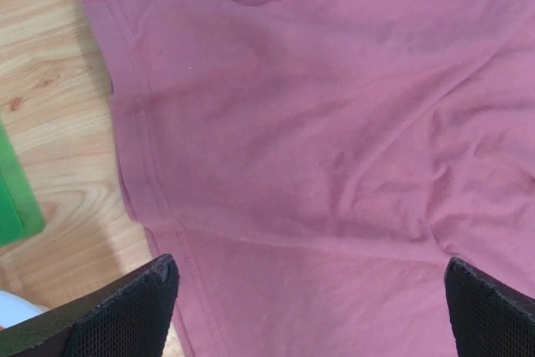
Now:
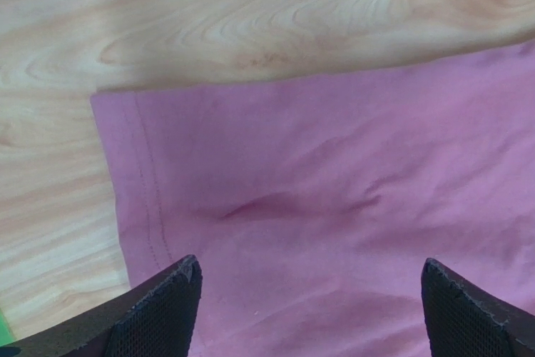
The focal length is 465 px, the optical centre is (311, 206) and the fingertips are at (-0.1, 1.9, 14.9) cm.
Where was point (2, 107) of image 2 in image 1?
out of view
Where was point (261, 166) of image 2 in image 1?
out of view
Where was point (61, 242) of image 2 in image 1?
[32, 15]
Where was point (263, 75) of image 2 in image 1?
out of view
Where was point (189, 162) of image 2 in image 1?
out of view
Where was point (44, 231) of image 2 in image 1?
[18, 5]
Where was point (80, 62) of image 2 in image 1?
out of view
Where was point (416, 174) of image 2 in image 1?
out of view
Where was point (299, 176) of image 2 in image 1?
out of view
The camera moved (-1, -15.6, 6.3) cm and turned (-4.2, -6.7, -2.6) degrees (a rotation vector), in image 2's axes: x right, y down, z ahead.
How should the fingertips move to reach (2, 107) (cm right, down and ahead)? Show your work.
Same point in image 1: out of view, so can't triangulate
Depth ≈ 19.8 cm
Right of the camera ≈ -13.4 cm
Down from the camera ≈ -4.3 cm
From the fingertips = (right, down, depth) - fingertips = (-13.4, -4.3, 19.8) - (-0.1, 1.9, 14.9) = (-13.3, -6.2, 4.9) cm
Between the fingers? no
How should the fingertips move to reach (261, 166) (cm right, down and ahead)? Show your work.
Same point in image 1: out of view, so can't triangulate
Depth ≈ 21.8 cm
Right of the camera = (x - centre x) * depth / focal length = (261 - 311) * 21.8 / 465 = -2.3 cm
Down from the camera = (y - centre y) * depth / focal length = (166 - 206) * 21.8 / 465 = -1.9 cm
From the fingertips = (right, down, depth) - fingertips = (-2.3, -1.9, 21.8) - (-0.1, 1.9, 14.9) = (-2.2, -3.8, 6.9) cm
Between the fingers? no
